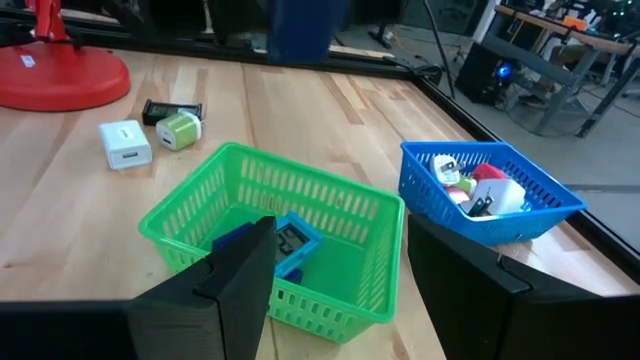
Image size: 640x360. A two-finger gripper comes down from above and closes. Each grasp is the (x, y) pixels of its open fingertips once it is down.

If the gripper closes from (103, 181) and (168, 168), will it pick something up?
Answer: No

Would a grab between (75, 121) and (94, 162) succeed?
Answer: No

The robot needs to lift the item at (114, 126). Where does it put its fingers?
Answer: [[96, 174], [147, 130]]

